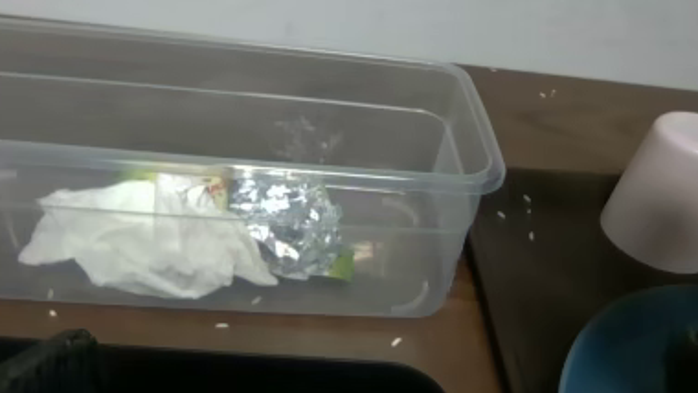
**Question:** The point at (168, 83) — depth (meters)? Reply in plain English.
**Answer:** Measured from the camera, the point at (168, 83) is 0.363 m away.

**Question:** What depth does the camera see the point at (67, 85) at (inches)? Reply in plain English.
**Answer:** Seen from the camera, the point at (67, 85) lies at a depth of 14.4 in.

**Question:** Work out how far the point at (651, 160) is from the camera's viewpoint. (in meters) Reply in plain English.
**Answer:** The point at (651, 160) has a depth from the camera of 0.353 m.

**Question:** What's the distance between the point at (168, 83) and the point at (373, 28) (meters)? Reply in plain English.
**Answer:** The direct distance between the point at (168, 83) and the point at (373, 28) works out to 0.281 m.

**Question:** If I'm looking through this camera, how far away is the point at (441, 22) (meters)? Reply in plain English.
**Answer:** Measured from the camera, the point at (441, 22) is 0.583 m away.

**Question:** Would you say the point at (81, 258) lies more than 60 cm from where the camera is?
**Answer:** Nope

